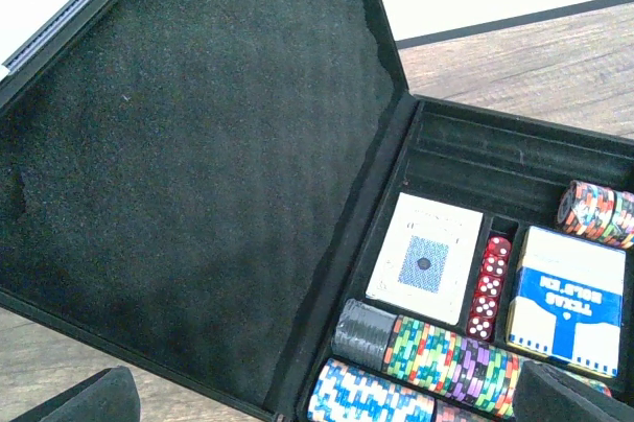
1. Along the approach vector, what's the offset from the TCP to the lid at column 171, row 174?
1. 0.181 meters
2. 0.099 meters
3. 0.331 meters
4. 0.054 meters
2
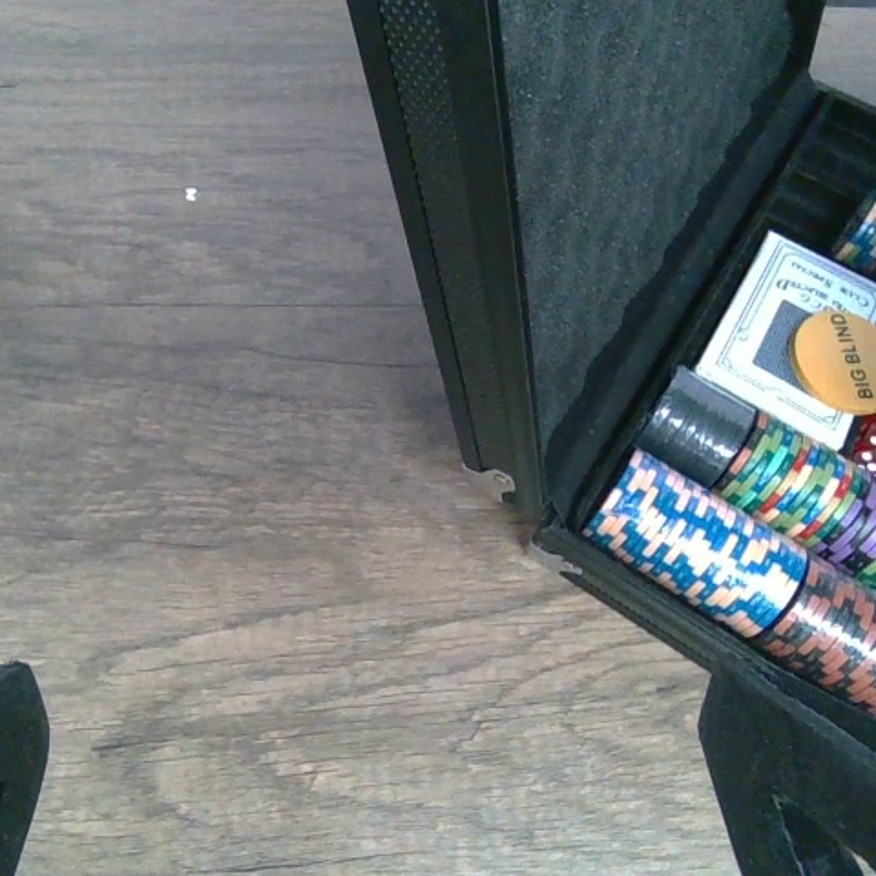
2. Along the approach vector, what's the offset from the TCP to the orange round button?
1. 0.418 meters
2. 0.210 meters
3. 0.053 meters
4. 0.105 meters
2
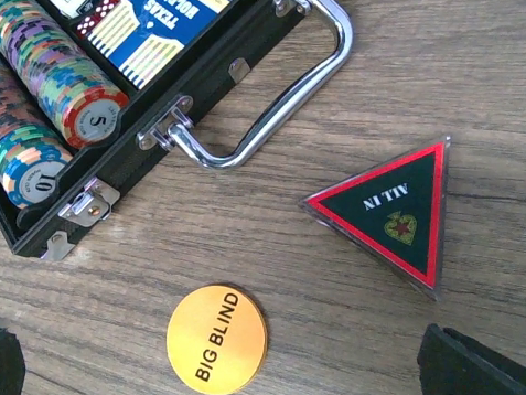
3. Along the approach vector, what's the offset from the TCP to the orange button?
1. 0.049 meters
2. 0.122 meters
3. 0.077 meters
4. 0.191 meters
3
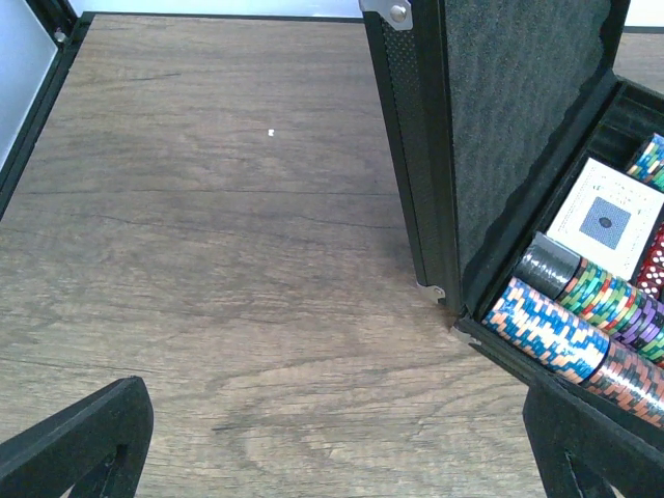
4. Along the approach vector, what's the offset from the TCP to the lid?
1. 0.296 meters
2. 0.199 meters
2
